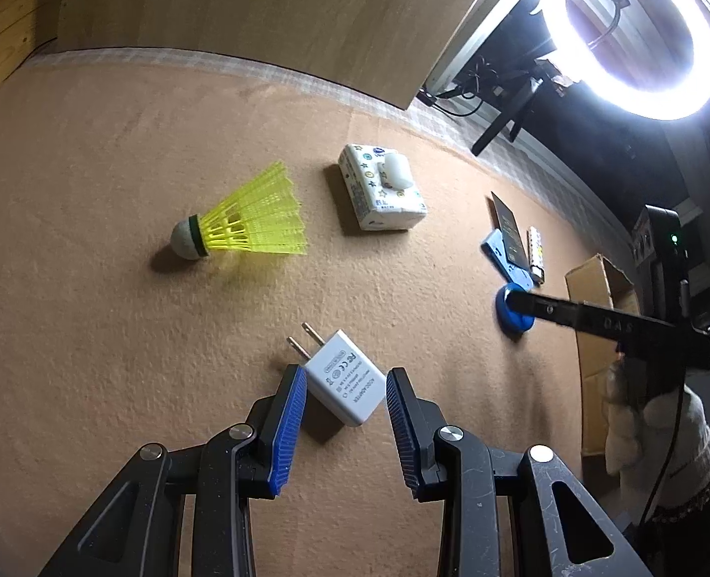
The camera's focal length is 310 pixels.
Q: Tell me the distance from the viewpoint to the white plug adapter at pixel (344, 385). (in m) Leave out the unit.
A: 0.161
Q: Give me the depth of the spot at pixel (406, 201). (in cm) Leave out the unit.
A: 23.0
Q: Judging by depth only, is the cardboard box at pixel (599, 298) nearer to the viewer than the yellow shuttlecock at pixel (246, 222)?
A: no
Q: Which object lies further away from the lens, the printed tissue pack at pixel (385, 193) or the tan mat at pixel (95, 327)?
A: printed tissue pack
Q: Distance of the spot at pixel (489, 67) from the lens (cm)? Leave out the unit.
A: 34.2
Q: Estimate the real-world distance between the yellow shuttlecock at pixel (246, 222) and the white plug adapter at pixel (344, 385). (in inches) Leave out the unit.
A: 4.2
